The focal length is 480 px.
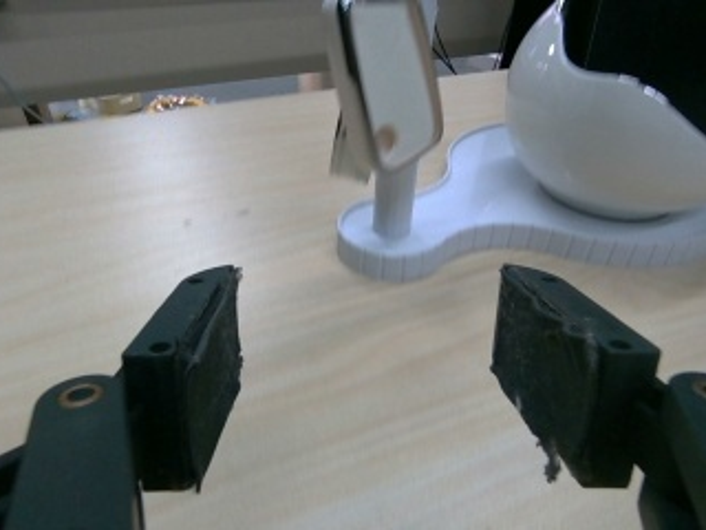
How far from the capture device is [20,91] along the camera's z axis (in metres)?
1.171

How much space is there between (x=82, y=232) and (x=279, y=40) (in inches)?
54.74

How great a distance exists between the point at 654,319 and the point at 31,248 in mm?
316

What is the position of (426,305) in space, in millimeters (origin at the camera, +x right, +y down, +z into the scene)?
(35, 19, 230)

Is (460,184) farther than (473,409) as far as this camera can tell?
Yes

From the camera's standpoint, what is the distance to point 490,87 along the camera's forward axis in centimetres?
49.6

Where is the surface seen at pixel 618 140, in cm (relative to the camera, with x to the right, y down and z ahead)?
(12.0, -5.6, 22.1)

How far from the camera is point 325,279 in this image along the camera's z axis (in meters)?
0.241

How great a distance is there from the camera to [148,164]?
32.8 centimetres

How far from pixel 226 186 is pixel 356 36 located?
0.171 meters

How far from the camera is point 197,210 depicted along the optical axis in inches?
11.19

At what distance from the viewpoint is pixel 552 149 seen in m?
0.245

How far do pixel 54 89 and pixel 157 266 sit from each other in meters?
1.263

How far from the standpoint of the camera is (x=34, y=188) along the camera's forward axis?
0.970 feet

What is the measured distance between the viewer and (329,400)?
0.603 feet

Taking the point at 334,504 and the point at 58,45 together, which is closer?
the point at 334,504

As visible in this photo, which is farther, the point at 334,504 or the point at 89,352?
the point at 89,352

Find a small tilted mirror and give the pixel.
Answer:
[384,85]
